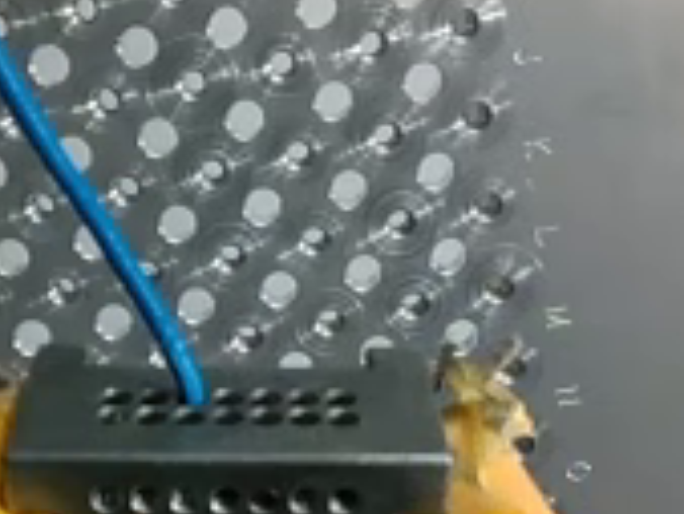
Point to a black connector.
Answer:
(220, 414)

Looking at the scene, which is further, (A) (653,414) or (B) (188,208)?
(A) (653,414)

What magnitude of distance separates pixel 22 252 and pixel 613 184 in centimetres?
13.6

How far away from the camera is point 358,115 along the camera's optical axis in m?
0.277

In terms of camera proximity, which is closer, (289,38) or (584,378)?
(289,38)

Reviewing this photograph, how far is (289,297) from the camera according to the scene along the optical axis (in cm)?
28.5

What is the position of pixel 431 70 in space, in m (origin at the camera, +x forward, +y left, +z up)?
(0.276, -0.019, 0.041)

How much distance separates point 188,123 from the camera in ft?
0.899

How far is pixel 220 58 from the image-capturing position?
10.68 inches

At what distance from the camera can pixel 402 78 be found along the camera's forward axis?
0.276 metres

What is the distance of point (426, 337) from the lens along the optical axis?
29.1cm

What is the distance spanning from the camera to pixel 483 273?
28.8cm

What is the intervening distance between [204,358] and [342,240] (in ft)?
0.142

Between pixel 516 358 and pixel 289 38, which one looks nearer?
pixel 289 38

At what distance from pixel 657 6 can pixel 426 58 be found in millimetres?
50

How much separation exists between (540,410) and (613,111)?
72 mm

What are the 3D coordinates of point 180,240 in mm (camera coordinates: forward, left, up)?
(280, 38, 4)

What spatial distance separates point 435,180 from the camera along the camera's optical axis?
0.925ft

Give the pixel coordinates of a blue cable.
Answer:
(38, 123)
